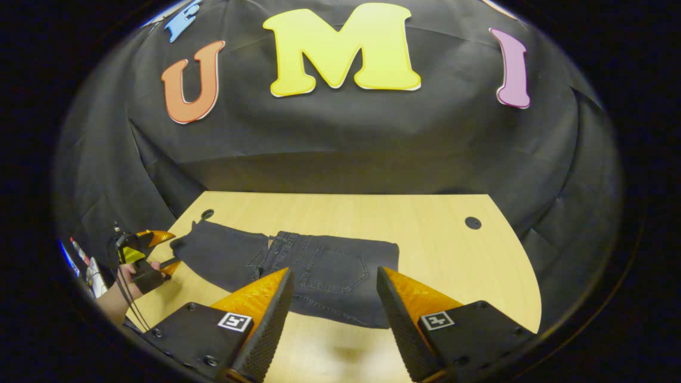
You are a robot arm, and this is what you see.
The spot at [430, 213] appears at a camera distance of 48.0 centimeters.
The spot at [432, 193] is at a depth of 53.8 centimeters.
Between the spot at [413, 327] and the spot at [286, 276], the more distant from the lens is the spot at [286, 276].
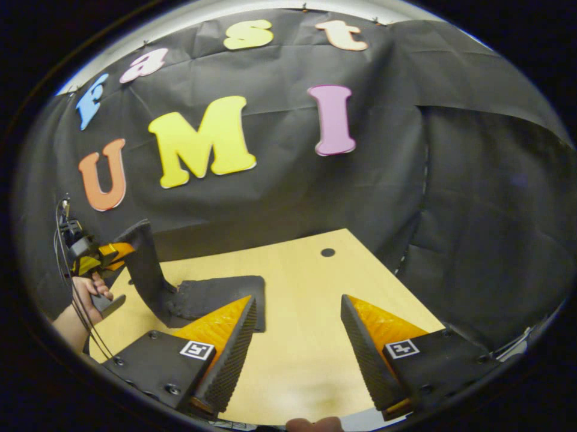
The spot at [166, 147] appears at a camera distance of 52.0 centimeters.
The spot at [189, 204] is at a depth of 60.4 centimeters.
